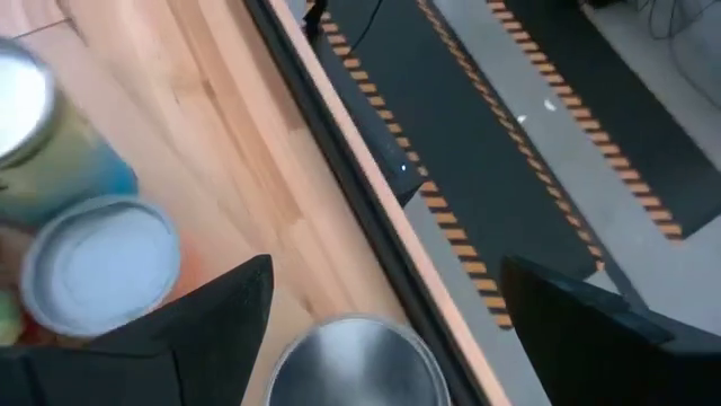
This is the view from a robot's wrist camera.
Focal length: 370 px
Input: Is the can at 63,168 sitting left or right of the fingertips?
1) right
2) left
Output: 2
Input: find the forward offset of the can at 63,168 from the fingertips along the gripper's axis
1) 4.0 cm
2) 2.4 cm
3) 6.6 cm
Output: 3
